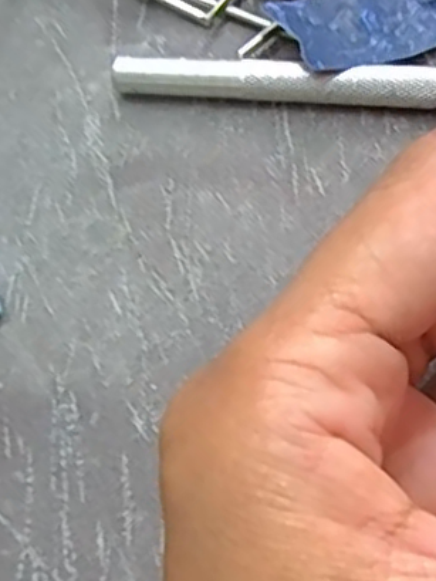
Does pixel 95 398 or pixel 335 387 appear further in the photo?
pixel 95 398

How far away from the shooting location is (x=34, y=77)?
185mm

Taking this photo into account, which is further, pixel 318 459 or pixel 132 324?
pixel 132 324

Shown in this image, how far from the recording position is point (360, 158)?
17.0cm

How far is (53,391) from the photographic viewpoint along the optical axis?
0.162 metres

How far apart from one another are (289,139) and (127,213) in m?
0.037

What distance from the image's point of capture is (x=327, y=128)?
0.173 meters

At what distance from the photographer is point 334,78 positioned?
0.167 m

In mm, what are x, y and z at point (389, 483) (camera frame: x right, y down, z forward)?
(20, 22, 92)

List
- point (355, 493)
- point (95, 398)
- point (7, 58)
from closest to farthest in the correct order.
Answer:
1. point (355, 493)
2. point (95, 398)
3. point (7, 58)

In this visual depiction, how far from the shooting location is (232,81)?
171 mm

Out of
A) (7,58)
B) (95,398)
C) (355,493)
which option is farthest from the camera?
(7,58)

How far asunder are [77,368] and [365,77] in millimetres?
82

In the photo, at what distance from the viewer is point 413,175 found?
0.104m

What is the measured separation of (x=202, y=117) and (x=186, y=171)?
0.013 metres

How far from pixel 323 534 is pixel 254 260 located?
0.085 metres

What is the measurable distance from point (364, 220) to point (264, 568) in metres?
0.045

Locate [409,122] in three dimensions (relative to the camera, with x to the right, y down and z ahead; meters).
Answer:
(0.040, -0.035, 0.170)

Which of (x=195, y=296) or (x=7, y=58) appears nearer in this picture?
(x=195, y=296)

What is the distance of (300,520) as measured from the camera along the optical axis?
0.088 meters

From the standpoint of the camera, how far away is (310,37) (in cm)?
16.9

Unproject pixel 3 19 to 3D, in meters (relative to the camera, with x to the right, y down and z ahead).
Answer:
(-0.046, -0.059, 0.192)
